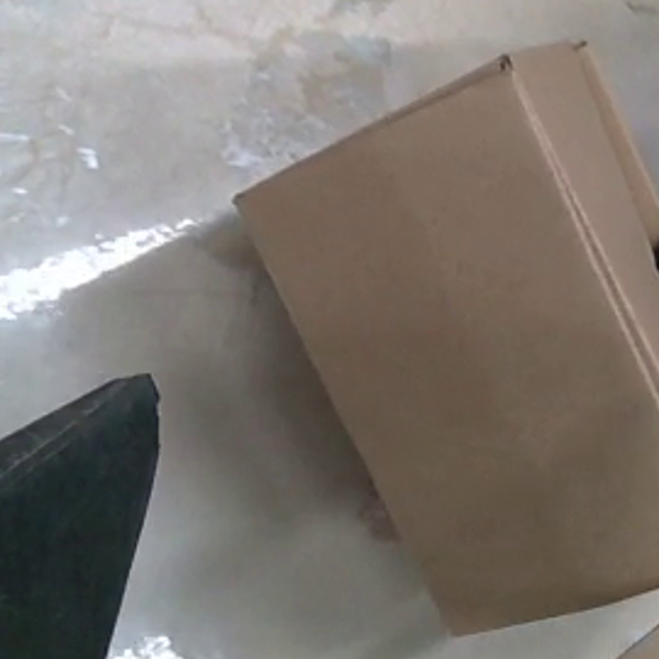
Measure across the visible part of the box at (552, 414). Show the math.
Actual span ≈ 10.9 cm
Endpoints: (404, 111), (639, 591)
Span in the image = √((639 − 404)² + (591 − 111)²) = 534 px
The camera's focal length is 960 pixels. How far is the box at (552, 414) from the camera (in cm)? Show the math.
Depth = focal length × actual span ÷ span in the image = 960 × 10.9 ÷ 534 = 19.6 cm
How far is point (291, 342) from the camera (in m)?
0.25
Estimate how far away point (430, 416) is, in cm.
19.6
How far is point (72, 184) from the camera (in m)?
0.22
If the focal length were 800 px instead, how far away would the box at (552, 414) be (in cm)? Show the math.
Depth = focal length × actual span ÷ span in the image = 800 × 10.9 ÷ 534 = 16.3 cm
